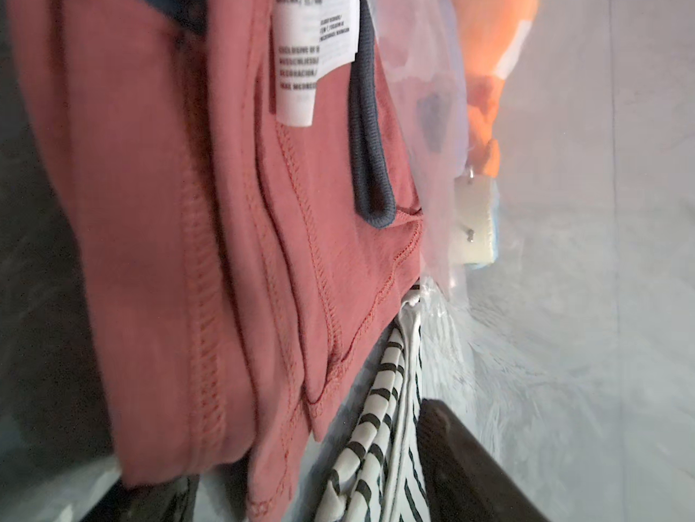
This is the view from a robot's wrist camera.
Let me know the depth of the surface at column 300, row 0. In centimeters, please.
8.6 centimeters.
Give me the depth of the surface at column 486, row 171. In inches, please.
14.8 inches.
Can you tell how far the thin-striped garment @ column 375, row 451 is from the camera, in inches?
7.1 inches.
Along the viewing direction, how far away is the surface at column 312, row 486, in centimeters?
15.0 centimeters.
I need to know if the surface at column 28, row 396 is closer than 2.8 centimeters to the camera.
No.
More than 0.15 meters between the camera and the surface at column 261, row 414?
No.
